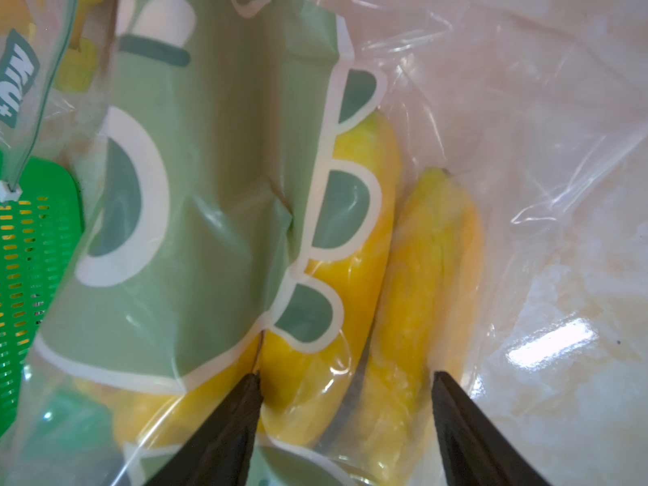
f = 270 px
Has the surface at column 639, row 388 got more than 20 cm of space between it and the camera?
no
Next, the distance between the surface at column 639, row 388 and the surface at column 112, row 133. Round it.
It comes to 22 cm.
Which is nearer to the camera, would you say: the surface at column 575, row 193 or the surface at column 112, row 133?
It looks like the surface at column 112, row 133 is nearer.
From the camera, how far is the surface at column 551, row 205? Round it.
Close to 12 cm.
Estimate the camera's range to the surface at column 519, row 253. Round it.
13 cm or so.
Give the depth of the surface at column 473, row 75 relative to the camera. Round it.
Around 13 cm.
